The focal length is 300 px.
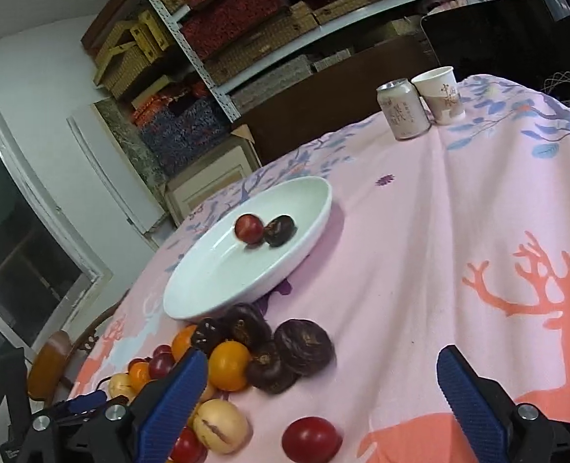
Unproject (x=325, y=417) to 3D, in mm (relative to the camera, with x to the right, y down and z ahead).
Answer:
(22, 113, 158)

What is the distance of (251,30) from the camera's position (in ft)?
3.475

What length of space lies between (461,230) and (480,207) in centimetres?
2.9

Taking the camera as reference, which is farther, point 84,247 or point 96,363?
point 84,247

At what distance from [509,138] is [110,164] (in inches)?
67.25

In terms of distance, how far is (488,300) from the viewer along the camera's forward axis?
14.6 centimetres

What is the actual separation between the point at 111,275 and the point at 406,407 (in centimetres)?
153.0

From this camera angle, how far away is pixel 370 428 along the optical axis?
5.05 inches

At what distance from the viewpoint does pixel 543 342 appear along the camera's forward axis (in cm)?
10.7

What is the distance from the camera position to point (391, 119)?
43.2 centimetres

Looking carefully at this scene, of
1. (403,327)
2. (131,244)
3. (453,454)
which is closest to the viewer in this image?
(453,454)

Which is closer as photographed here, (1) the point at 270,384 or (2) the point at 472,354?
(2) the point at 472,354

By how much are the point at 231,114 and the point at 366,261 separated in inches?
50.88

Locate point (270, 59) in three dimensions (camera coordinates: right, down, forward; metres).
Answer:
(-0.081, -0.739, 1.142)

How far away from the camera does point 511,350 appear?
0.382ft

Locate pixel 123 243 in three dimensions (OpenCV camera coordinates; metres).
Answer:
(-0.852, 0.039, 1.430)

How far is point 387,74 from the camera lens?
3.341ft

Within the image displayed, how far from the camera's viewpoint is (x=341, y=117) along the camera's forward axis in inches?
45.96

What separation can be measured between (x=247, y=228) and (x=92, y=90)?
1.740m

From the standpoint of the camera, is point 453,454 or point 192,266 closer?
point 453,454

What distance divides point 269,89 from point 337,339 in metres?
1.284

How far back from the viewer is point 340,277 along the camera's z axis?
0.261 m

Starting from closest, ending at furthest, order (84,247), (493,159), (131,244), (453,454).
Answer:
(453,454) < (493,159) < (84,247) < (131,244)
